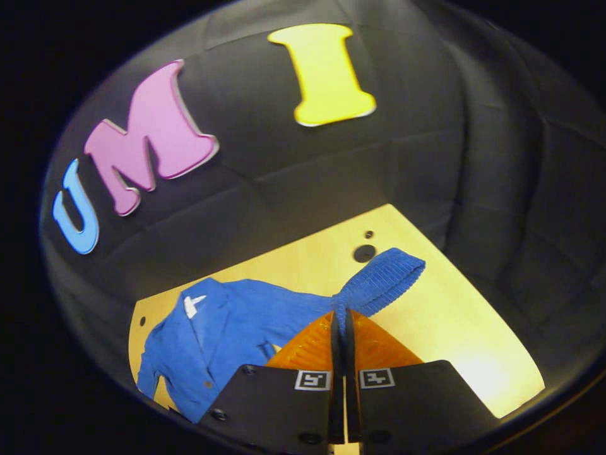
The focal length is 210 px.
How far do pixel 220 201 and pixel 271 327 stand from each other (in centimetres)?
32.0

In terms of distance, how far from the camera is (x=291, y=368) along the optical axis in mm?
69

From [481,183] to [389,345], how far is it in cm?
64.9

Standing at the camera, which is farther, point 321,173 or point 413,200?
point 413,200

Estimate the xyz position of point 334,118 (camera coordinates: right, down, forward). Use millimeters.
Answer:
(52, -244, 340)

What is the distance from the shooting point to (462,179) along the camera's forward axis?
0.48m

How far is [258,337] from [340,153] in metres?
0.46

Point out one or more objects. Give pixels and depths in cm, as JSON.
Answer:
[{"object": "yellow table", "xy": [439, 316], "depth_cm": 24.3}]

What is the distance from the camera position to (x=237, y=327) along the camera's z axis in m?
0.37

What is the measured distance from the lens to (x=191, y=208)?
42.1 cm

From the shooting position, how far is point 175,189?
14.89 inches

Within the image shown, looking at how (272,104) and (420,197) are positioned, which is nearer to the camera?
(272,104)

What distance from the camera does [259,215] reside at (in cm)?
47.5

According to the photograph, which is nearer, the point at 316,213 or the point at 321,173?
the point at 321,173

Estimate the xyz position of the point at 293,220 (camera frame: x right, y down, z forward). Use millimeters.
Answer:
(-23, -20, 505)

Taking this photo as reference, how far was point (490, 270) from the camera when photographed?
0.55 m

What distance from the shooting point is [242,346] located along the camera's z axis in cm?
32.2
